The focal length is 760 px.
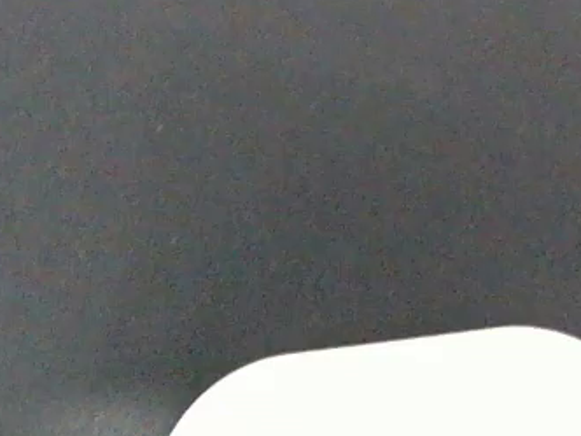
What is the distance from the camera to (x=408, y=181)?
0.343ft

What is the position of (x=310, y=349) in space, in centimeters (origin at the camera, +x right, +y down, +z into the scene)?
(0.3, 1.8, 10.8)

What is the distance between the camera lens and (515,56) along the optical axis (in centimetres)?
10.2

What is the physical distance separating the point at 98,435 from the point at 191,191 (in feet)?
0.12

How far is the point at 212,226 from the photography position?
0.11 metres

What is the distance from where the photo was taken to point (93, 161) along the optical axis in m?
0.11

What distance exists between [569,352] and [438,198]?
2.7cm

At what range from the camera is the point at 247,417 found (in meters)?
0.10

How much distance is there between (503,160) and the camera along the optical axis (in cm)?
10.3

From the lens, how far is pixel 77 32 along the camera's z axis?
0.11m

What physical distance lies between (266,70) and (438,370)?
0.153 feet

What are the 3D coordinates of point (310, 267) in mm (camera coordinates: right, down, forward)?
(3, 7, 107)

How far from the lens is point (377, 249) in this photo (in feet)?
0.35

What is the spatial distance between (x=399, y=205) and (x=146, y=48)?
0.04m

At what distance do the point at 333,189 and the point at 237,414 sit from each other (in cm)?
3.2

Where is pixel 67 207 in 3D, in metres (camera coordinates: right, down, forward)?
(-0.031, -0.002, 0.111)

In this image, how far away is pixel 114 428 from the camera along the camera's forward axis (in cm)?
11.2

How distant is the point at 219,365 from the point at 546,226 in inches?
1.95
